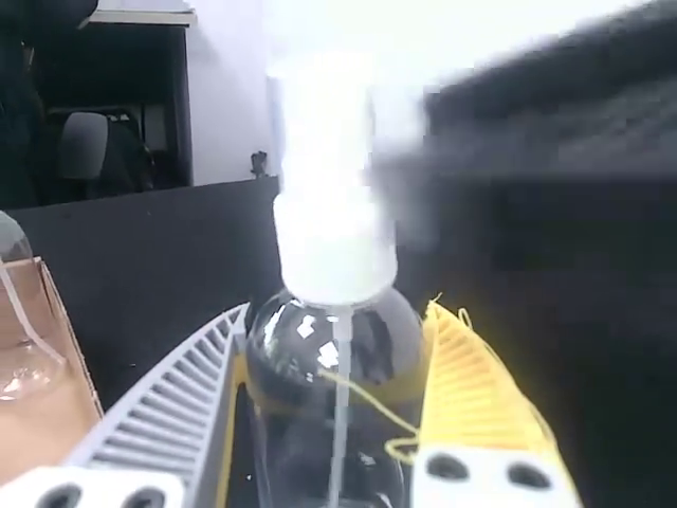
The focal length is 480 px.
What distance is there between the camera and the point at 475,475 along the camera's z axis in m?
0.074

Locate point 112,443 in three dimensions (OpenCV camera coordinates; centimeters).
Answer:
(-4.0, 3.4, 8.4)

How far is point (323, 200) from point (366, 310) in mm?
28

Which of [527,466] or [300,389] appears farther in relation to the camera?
[300,389]

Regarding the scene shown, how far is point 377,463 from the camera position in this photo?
11.6 cm

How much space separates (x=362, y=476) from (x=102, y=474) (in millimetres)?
63

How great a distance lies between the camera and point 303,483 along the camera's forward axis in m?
0.120

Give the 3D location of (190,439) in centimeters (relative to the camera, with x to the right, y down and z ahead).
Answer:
(-2.7, 3.4, 8.7)

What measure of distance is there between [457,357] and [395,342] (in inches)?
0.56

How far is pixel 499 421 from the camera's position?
8.9 centimetres

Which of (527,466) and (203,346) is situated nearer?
(527,466)

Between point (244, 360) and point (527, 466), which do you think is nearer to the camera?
point (527, 466)

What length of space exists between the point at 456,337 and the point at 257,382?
0.049 m

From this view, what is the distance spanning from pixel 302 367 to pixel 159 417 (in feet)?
0.106

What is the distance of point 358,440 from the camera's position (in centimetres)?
11.3

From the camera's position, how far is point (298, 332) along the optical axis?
0.366 ft

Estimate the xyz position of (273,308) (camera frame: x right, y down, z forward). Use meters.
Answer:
(-0.016, 0.014, 0.120)

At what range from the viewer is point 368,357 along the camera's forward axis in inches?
4.27

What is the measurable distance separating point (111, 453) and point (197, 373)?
23 millimetres

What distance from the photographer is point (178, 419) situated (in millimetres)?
91

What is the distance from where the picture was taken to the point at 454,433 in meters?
0.087
